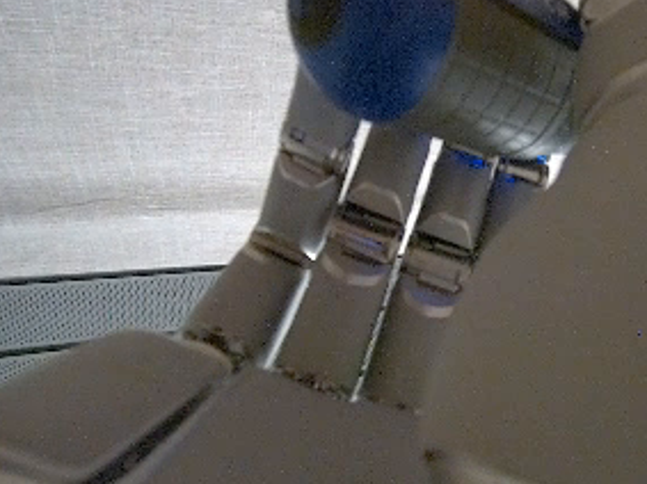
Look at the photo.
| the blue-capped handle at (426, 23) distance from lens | 3 inches. |
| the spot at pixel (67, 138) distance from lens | 24 inches. |
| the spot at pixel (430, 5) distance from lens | 3 inches. |
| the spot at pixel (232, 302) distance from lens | 4 inches. |
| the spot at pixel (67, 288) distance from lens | 64 inches. |
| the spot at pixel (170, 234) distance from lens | 29 inches. |
